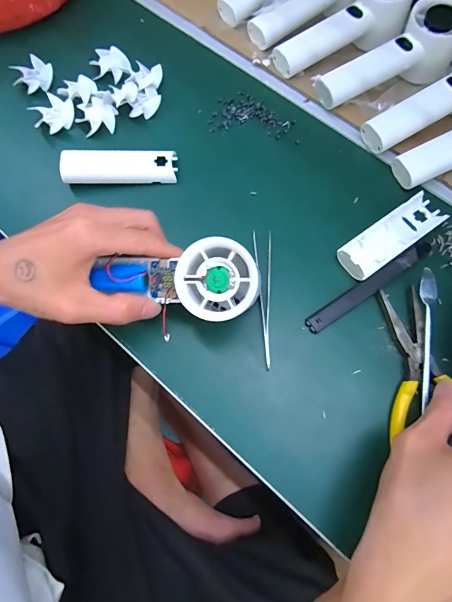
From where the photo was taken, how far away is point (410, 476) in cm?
20.4

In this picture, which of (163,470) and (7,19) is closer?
(7,19)

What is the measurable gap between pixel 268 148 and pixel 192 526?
1.567 ft

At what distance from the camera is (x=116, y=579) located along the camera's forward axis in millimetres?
422

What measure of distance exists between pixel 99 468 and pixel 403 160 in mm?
510

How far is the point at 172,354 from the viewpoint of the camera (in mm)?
294

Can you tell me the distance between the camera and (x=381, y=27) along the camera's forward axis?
0.360 m

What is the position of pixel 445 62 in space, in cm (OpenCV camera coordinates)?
(22.4, -24.4, 35.1)

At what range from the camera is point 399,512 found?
7.73 inches

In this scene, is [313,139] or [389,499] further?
[313,139]

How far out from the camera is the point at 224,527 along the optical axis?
0.492 m

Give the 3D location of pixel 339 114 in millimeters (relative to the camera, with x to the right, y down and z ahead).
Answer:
(117, -194, 360)

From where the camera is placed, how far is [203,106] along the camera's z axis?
0.370 meters

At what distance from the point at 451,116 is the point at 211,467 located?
1.958ft

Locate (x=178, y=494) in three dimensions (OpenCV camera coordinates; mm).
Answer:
(-65, 270, 496)

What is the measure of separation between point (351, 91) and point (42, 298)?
0.341m

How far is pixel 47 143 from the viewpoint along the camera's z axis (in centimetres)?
36.6

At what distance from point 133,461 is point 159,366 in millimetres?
267

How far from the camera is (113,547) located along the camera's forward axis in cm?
43.7

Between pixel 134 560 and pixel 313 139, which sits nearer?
pixel 313 139

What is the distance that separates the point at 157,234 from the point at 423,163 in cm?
24.8

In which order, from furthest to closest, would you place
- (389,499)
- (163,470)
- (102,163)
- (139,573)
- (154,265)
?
(163,470)
(139,573)
(102,163)
(154,265)
(389,499)

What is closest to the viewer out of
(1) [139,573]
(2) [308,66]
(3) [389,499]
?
(3) [389,499]
